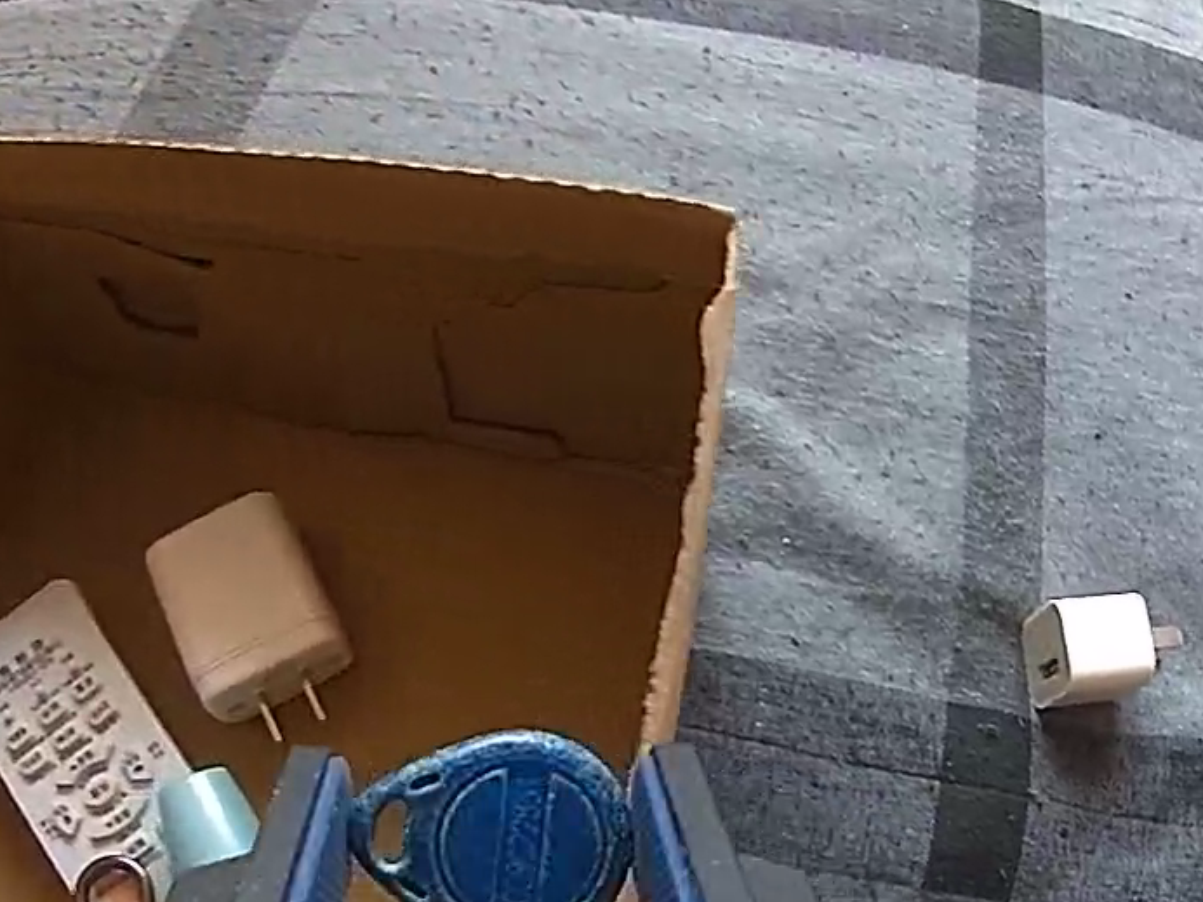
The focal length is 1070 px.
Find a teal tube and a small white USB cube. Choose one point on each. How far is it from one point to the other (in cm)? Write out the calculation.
Teal tube: pixel (209, 821), depth ≈ 23.7 cm
Small white USB cube: pixel (247, 610), depth ≈ 27.2 cm
Difference in the image plane ≈ 4.6 cm
Depth difference = 27.2 − 23.7 = 3.5 cm
Total distance = √(difference in the image plane² + depth difference²) = √(4.6² + 3.5²) = 5.8 cm
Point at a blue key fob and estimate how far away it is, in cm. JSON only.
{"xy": [517, 845], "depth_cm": 11.2}
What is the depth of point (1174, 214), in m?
0.330
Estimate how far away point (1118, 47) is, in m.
0.365
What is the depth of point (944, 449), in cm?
30.1
